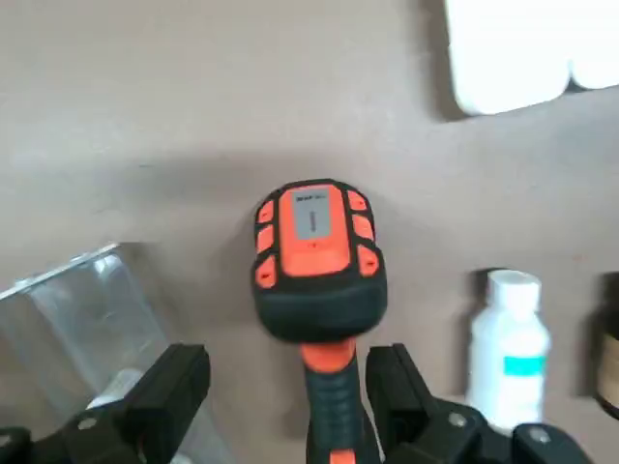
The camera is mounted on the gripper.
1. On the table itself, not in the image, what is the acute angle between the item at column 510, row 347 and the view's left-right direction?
89 deg
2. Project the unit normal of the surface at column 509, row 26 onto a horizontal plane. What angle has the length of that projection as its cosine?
79 deg
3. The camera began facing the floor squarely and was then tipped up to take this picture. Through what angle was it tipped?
14 deg
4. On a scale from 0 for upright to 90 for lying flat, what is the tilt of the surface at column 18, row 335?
90 deg
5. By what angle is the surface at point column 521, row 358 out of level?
14 deg
